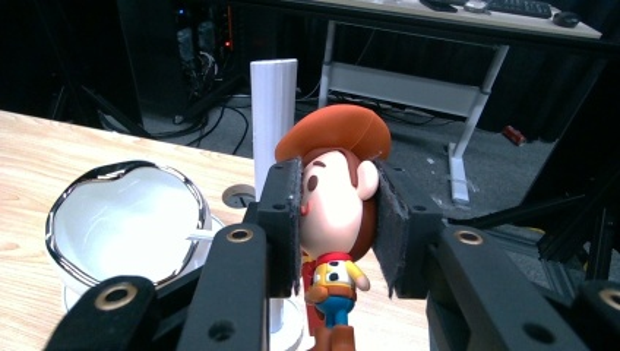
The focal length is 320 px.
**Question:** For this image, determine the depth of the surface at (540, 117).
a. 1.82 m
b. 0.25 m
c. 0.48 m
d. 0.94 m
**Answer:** a

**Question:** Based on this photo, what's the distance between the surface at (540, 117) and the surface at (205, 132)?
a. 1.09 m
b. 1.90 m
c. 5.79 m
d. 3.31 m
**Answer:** b

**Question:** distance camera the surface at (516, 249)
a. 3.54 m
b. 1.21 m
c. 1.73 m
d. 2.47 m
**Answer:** b

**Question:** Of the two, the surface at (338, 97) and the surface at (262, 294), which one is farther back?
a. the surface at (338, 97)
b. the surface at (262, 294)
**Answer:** a

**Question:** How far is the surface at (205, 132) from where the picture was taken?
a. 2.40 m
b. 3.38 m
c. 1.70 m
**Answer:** c

